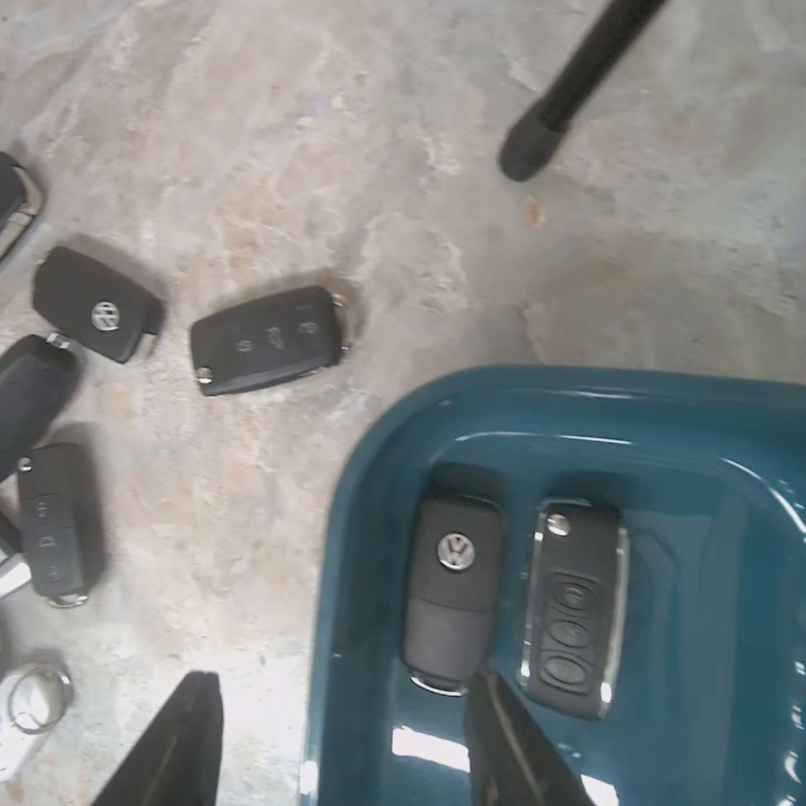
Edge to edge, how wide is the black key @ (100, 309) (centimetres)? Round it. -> 4 cm, roughly.
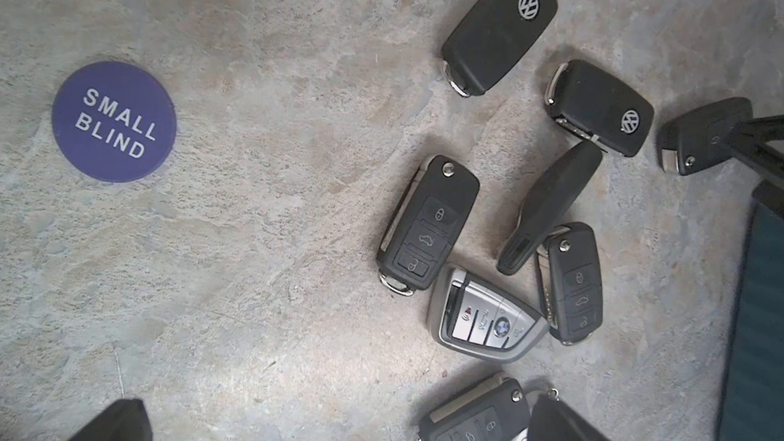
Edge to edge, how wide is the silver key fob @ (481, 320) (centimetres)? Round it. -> 4 cm, roughly.
